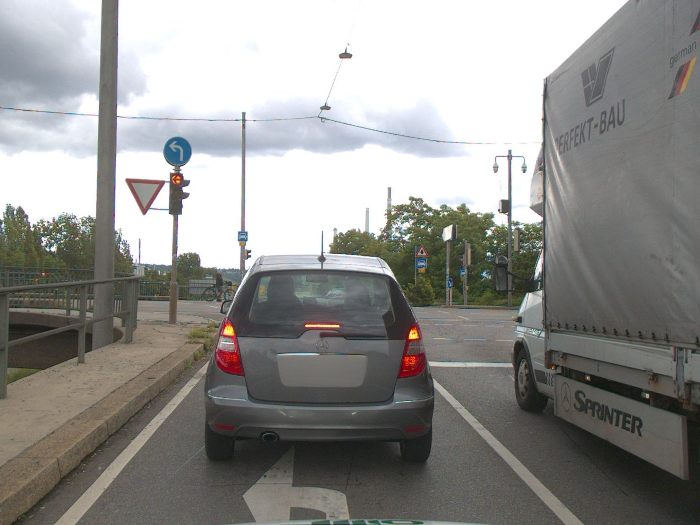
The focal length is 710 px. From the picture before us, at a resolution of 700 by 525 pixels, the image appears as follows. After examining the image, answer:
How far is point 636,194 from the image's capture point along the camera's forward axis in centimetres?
467

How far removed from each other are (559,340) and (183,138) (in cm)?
1093

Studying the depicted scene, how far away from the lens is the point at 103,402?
6.40 m

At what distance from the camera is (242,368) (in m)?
5.14

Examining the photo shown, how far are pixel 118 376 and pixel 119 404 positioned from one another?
155cm

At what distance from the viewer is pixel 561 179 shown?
610cm

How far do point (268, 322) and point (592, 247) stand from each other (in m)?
2.47

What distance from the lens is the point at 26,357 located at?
58.0 feet

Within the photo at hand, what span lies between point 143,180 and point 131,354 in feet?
19.4

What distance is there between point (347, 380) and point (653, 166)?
8.17ft

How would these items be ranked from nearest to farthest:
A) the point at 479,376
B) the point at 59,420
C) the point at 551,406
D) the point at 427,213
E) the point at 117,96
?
the point at 59,420 → the point at 551,406 → the point at 479,376 → the point at 117,96 → the point at 427,213

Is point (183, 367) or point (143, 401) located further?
point (183, 367)

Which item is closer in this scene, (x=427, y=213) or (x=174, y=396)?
(x=174, y=396)

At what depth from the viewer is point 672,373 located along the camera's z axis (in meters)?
4.25

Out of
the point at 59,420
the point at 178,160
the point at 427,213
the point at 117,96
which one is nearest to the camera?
the point at 59,420

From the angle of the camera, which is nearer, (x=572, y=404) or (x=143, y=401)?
(x=572, y=404)

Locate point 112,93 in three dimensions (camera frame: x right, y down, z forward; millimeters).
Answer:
(-3891, -2629, 11449)

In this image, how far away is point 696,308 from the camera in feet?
13.0

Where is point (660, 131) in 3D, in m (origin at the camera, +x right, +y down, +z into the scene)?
(1.92, -0.77, 4.42)

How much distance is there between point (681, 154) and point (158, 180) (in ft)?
41.5

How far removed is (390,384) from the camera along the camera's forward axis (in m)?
5.11

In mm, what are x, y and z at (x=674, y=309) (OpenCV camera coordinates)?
(1907, 265, 4211)

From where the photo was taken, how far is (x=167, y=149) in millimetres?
15128
